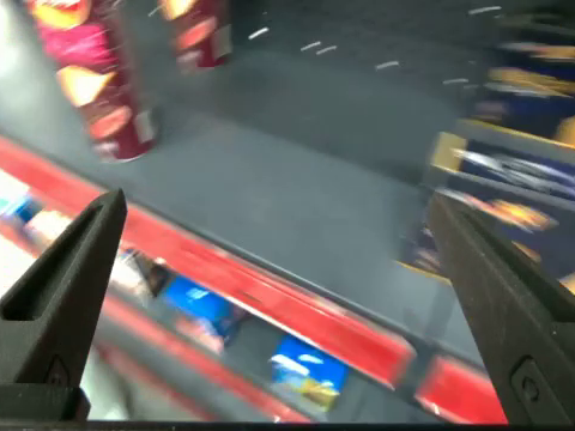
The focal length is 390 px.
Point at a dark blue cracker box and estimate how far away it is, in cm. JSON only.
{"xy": [309, 371], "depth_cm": 51.9}
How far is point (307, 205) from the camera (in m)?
0.346
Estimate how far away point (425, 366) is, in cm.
26.5
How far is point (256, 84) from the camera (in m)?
0.459
